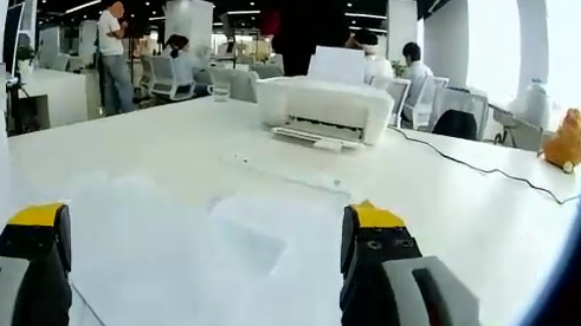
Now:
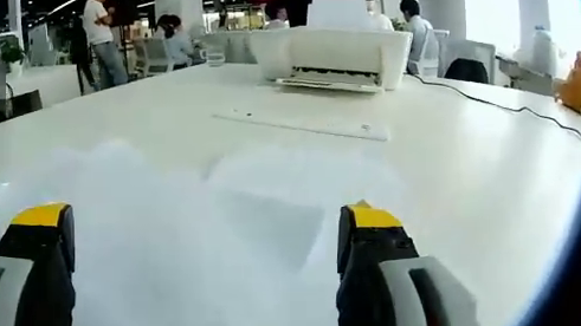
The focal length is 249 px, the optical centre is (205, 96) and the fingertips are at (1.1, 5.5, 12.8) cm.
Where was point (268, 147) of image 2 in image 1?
[260, 194]
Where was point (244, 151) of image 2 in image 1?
[239, 194]
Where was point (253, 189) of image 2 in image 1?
[246, 230]
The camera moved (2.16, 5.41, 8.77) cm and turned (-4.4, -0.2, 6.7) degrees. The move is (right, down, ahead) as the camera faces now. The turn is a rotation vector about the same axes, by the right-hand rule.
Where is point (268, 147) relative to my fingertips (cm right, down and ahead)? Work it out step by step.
Match in image 1: (260, 194)
Lens distortion: too large to triangulate
Estimated depth: about 30.5 cm
Right of the camera: about 7.9 cm
Down from the camera: about 6.5 cm
From the fingertips = (right, down, depth) - fingertips = (7.9, 6.5, 30.5) - (1.1, 5.5, 12.8) = (6.8, 1.0, 17.7) cm
Between the fingers? no
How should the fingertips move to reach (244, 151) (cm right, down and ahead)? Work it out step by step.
Match in image 1: (239, 194)
Lens distortion: too large to triangulate
Estimated depth: about 30.0 cm
Right of the camera: about 4.8 cm
Down from the camera: about 6.9 cm
From the fingertips = (right, down, depth) - fingertips = (4.8, 6.9, 30.0) - (1.1, 5.5, 12.8) = (3.7, 1.4, 17.2) cm
Between the fingers? no
